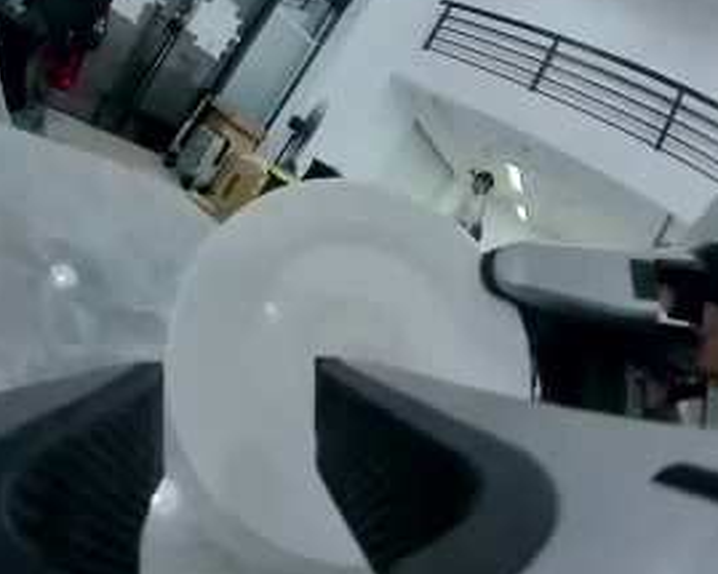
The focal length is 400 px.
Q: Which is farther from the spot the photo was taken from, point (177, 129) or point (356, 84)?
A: Point (356, 84).
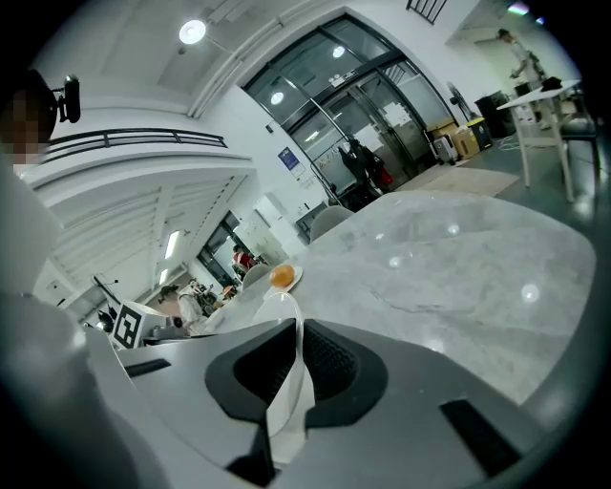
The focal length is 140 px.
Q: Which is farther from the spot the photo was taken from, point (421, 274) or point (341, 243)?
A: Point (341, 243).
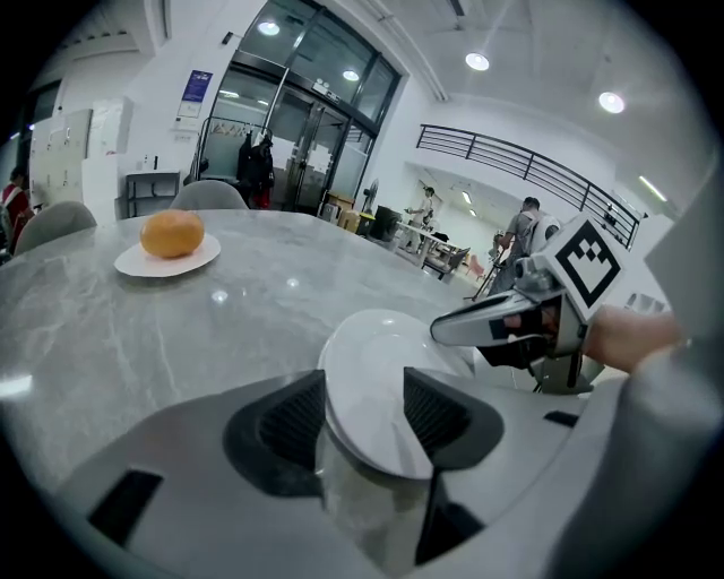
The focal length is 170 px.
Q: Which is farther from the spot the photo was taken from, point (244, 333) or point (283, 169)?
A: Point (283, 169).
